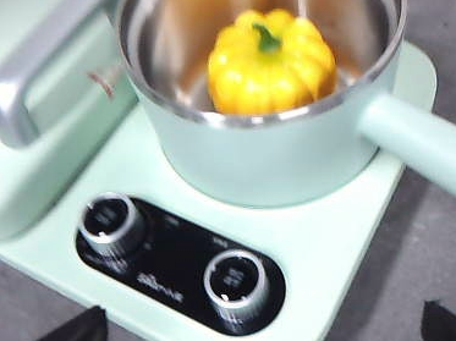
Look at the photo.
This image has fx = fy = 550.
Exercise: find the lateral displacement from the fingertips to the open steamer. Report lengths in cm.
Left: 0.2 centimetres
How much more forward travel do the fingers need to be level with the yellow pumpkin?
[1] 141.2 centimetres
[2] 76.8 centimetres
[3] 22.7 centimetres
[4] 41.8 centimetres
3
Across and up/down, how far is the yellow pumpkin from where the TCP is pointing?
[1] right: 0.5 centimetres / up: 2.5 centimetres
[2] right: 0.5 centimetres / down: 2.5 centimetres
1
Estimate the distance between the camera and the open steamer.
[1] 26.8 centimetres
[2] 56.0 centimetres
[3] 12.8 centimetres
1
